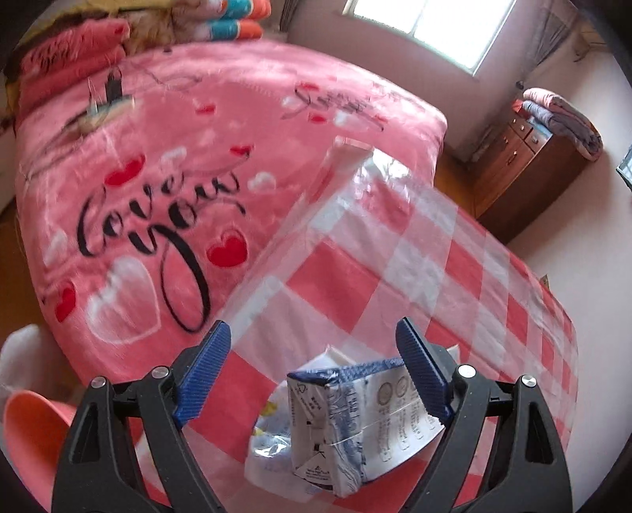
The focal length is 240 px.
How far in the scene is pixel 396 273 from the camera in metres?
0.196

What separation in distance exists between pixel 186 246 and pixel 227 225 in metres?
0.061

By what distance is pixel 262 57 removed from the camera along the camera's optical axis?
2.699 ft

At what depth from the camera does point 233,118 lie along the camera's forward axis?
0.450 m

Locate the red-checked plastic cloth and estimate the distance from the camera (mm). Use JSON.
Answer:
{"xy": [395, 253], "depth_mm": 207}

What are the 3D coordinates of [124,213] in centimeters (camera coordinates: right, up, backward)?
(-26.7, 6.4, -26.5)

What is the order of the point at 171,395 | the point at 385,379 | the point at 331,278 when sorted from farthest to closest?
the point at 331,278 > the point at 385,379 > the point at 171,395

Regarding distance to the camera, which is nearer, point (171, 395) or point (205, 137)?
point (171, 395)

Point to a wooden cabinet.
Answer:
(525, 174)

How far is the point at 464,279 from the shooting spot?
21.8 centimetres

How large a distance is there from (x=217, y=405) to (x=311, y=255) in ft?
0.404

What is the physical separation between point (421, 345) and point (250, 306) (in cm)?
10.6

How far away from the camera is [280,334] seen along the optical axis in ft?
0.481

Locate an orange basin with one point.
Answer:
[32, 434]

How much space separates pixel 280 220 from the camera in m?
0.325

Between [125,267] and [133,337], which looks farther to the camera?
[125,267]

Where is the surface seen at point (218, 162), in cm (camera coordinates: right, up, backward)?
(-15.8, 16.1, -36.4)

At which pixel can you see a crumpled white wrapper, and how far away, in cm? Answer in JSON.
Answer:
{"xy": [273, 446], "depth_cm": 10.7}

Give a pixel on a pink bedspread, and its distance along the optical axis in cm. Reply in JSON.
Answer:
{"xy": [158, 178], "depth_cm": 31.8}

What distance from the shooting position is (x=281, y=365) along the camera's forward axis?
0.137 metres

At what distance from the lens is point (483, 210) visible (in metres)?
1.237

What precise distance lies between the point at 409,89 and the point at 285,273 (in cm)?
245.3
